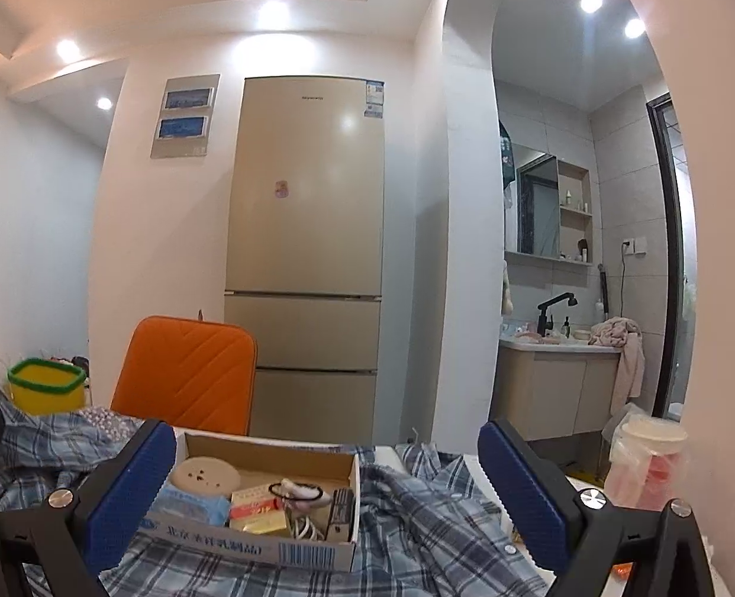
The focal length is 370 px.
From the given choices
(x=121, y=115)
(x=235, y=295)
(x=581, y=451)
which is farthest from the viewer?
(x=581, y=451)

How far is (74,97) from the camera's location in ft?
5.895

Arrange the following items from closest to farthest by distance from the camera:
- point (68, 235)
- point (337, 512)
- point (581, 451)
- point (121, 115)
1. point (337, 512)
2. point (121, 115)
3. point (581, 451)
4. point (68, 235)

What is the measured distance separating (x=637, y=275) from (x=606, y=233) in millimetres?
369

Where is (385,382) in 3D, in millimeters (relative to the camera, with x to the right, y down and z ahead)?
(92, 407, 1739)

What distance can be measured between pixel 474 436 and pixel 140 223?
184.2cm

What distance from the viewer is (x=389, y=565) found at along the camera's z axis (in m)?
0.267

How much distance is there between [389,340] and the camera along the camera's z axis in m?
1.738

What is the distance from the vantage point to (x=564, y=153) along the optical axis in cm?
186.6

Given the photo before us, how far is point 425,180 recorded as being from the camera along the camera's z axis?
1.614 metres

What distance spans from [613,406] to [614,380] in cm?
13.2

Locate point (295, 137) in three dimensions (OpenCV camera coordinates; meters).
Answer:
(-0.237, -0.561, 1.157)

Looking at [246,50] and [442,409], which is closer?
[442,409]

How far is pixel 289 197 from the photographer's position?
115.8cm

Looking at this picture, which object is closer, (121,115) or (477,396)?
(477,396)

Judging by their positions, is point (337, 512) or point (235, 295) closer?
point (337, 512)

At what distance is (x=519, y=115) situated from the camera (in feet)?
6.011

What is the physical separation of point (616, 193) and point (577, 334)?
0.886m

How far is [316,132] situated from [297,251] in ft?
1.414

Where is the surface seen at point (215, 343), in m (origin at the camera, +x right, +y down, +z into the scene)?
(-0.281, 0.083, 0.632)

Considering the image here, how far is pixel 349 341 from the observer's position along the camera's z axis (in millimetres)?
1191

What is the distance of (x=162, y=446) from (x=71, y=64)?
2.880m

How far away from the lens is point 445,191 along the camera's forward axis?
1351mm
